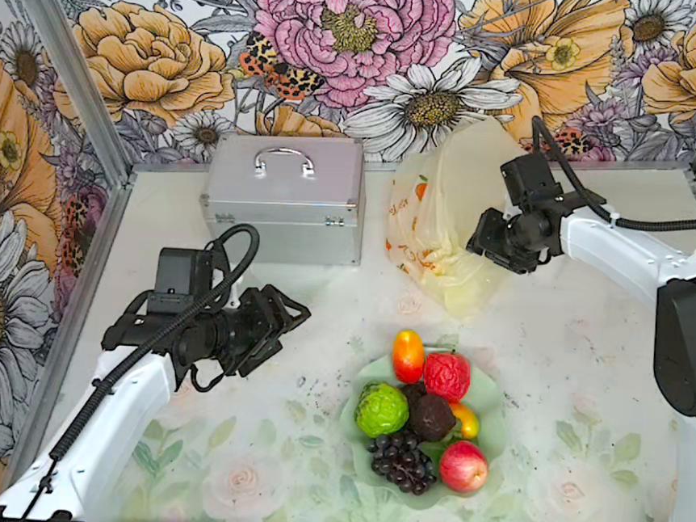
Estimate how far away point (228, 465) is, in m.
0.864
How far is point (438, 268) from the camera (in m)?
1.029
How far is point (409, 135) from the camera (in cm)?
123.4
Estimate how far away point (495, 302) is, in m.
1.040
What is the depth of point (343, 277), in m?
1.084
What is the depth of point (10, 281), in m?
0.924
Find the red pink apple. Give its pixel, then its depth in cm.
(462, 461), 76.5 cm
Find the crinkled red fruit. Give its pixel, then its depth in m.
(446, 374), 0.851 m
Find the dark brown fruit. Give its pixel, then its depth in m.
(432, 418), 0.804 m
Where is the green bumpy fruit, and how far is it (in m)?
(380, 407), 0.807 m
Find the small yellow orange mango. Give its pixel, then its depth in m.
(468, 423), 0.844 m
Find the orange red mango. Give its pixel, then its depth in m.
(408, 344), 0.870 m
